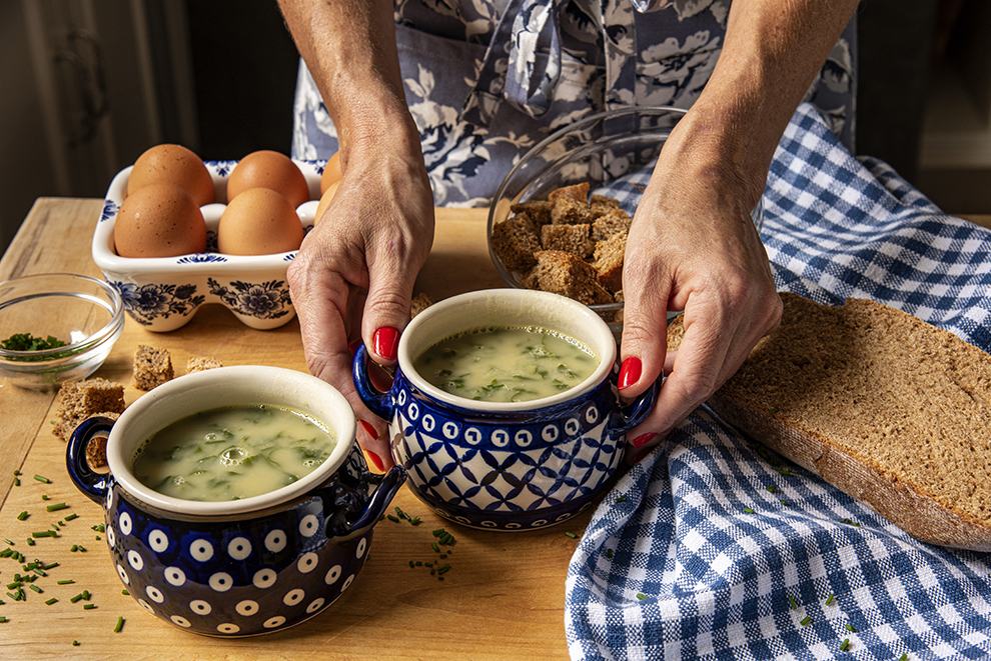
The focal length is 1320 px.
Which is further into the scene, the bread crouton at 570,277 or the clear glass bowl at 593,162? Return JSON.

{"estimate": "clear glass bowl"}

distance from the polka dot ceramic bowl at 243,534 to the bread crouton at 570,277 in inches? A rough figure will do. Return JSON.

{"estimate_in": 9}

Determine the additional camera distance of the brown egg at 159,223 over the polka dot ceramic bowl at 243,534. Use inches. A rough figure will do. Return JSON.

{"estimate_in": 7}

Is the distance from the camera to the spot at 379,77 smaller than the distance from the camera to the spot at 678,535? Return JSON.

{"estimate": false}

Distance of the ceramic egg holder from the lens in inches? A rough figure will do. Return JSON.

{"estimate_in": 26}

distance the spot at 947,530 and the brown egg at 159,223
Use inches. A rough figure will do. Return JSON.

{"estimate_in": 16}

